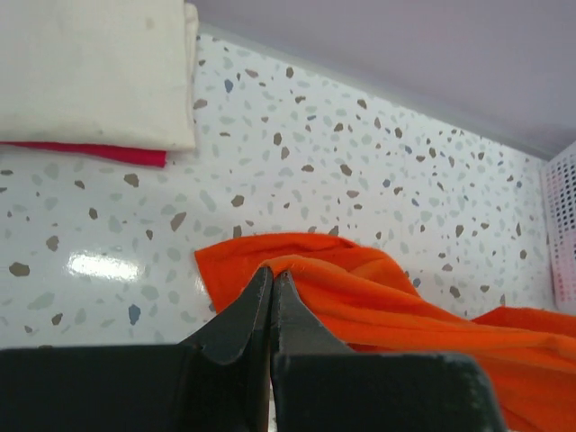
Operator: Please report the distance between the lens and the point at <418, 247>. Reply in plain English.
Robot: The estimated depth of the point at <418, 247> from the camera is 536 millimeters.
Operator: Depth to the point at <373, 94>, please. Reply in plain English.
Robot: The estimated depth of the point at <373, 94> from the camera is 585 millimeters.
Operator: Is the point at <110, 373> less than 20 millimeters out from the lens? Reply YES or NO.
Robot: NO
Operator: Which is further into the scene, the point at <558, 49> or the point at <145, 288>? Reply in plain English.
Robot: Of the point at <558, 49> and the point at <145, 288>, the more remote from the camera is the point at <558, 49>.
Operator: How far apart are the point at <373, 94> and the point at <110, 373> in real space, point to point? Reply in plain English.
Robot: Taking depth into account, the point at <373, 94> and the point at <110, 373> are 614 millimeters apart.
